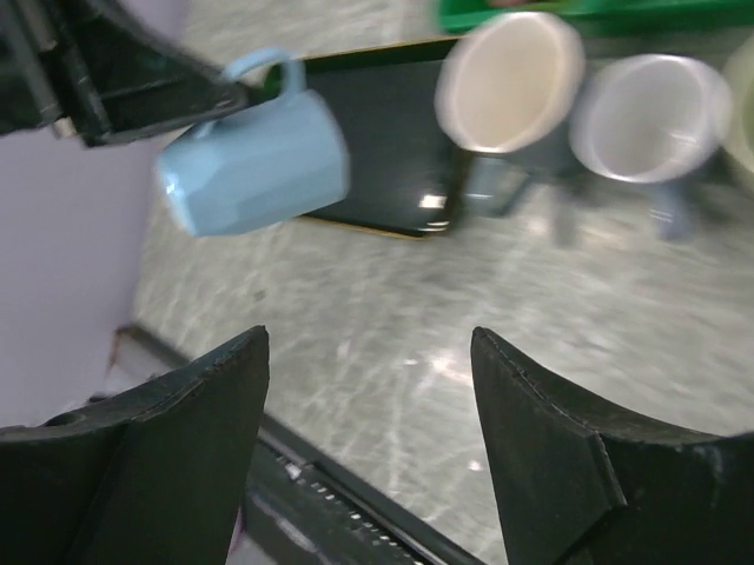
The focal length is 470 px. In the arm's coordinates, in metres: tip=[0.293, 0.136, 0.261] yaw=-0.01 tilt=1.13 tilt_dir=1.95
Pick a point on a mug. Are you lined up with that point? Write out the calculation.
Mug: at (252, 170)
Where the gripper would land if lowered straight down: (594, 334)
Gap right in the image ≈ -0.141 m
Gap up in the image ≈ 0.103 m
Image right, in the arm's axes = (cos(yaw), sin(yaw)) = (cos(-0.01), sin(-0.01)) = (1.000, -0.010)
Image up, in the arm's axes = (-sin(yaw), cos(yaw)) = (0.010, 1.000)
Move = gap right × image right + gap up × image up = -0.141 × (1.000, -0.010) + 0.103 × (0.010, 1.000) = (-0.140, 0.104) m
New position = tip + move = (0.293, 0.136) + (-0.140, 0.104) = (0.153, 0.240) m
Length of the move = √((-0.140)² + 0.104²) = 0.174 m
Lined up (within 0.02 m)? 0.174 ≥ 0.02, so no
